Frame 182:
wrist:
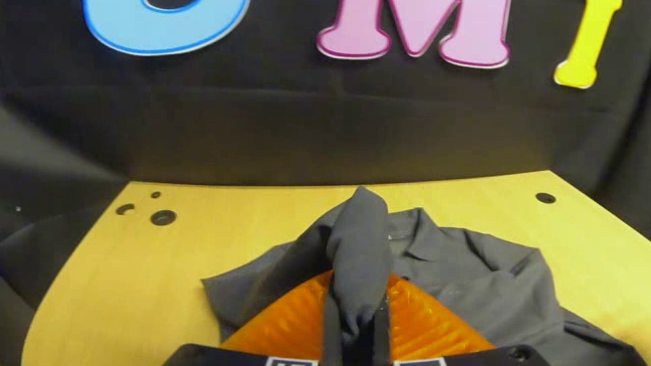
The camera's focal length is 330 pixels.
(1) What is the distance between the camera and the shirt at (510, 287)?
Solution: approx. 39.6cm
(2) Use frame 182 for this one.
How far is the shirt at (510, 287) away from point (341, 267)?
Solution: approx. 38.9cm
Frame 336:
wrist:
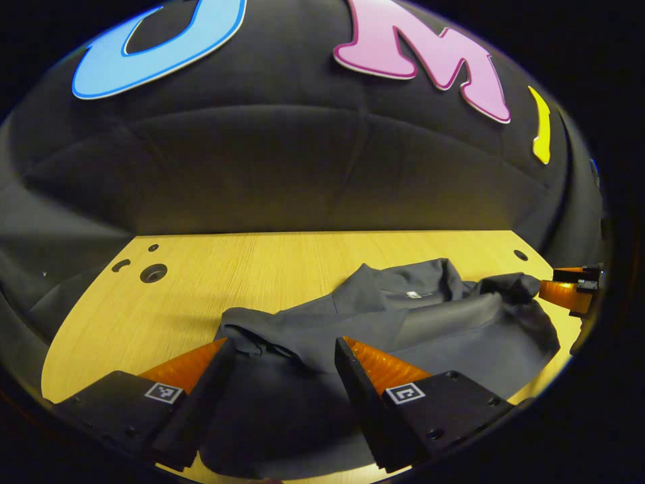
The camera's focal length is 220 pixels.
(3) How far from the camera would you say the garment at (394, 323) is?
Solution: approx. 22.4cm
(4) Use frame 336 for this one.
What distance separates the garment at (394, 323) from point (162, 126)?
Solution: approx. 41.4cm
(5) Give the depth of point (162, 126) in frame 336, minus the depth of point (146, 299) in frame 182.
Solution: -20.9cm
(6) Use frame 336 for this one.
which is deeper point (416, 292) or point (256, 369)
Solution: point (416, 292)
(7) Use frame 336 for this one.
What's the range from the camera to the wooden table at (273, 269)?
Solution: approx. 32.7cm
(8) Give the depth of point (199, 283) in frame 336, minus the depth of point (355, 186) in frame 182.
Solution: -42.5cm
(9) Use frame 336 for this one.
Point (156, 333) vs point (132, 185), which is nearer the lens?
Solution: point (156, 333)
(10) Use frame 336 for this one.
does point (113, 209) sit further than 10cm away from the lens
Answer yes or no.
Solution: yes
